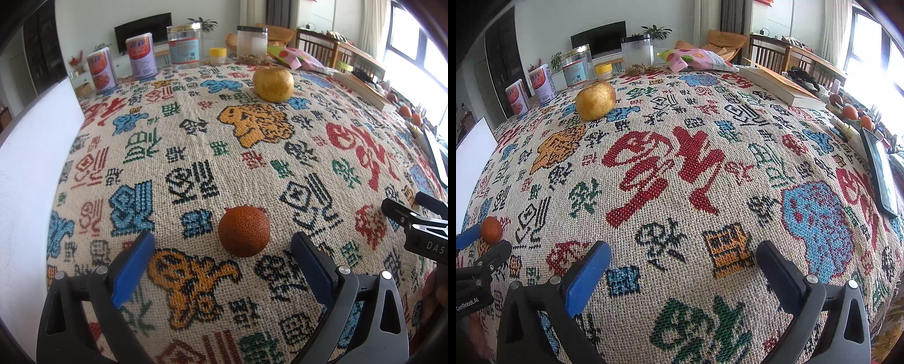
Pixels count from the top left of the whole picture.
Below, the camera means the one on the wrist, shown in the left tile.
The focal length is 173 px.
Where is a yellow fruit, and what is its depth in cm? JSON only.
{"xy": [274, 83], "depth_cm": 20.4}
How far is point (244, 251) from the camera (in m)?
0.092
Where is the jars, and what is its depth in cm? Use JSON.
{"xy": [184, 45], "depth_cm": 30.8}
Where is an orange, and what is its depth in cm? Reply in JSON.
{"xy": [244, 231], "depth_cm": 9.1}
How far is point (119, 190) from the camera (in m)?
0.140
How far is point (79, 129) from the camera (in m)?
0.213
